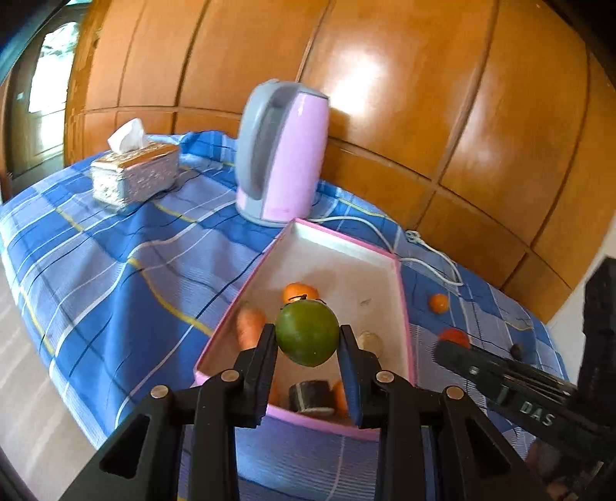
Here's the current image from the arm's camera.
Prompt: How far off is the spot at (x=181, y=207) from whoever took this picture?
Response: About 38.6 cm

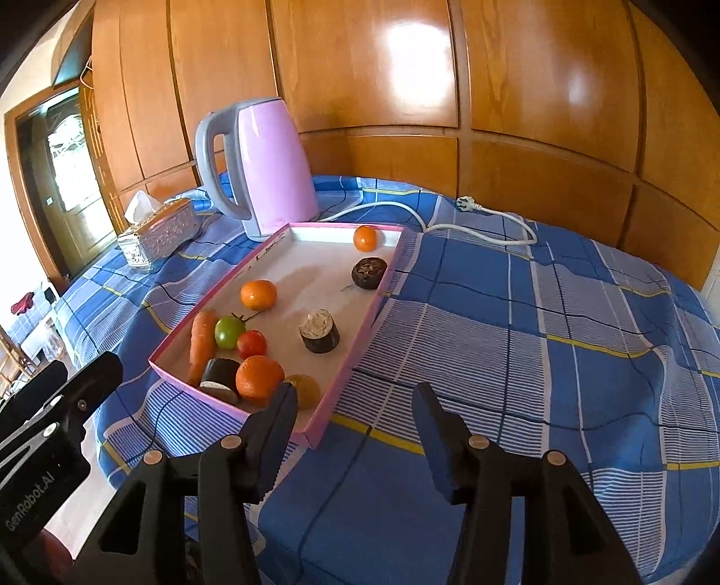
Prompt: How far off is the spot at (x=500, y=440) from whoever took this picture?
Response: About 16.8 cm

